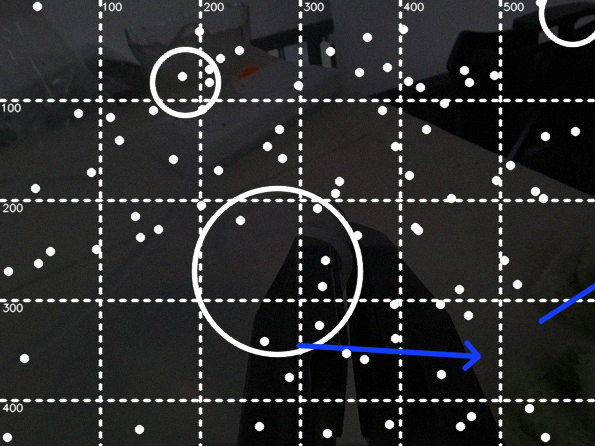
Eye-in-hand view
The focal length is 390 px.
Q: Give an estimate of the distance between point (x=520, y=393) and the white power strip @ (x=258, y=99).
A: They're about 30.6 cm apart.
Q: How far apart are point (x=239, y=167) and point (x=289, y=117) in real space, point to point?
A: Straight line: 7.3 cm.
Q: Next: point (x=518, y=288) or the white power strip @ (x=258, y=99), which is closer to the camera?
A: Point (x=518, y=288) is nearer.
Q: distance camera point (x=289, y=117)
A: Roughly 35.3 cm from the viewpoint.
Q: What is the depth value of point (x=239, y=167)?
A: I'd say 31.9 cm.
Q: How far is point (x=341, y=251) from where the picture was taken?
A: It's 7.9 cm away.
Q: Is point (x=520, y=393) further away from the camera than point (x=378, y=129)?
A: nope
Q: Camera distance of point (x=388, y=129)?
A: Maybe 33.8 cm.
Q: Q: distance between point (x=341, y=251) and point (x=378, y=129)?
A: Looks like 28.2 cm.
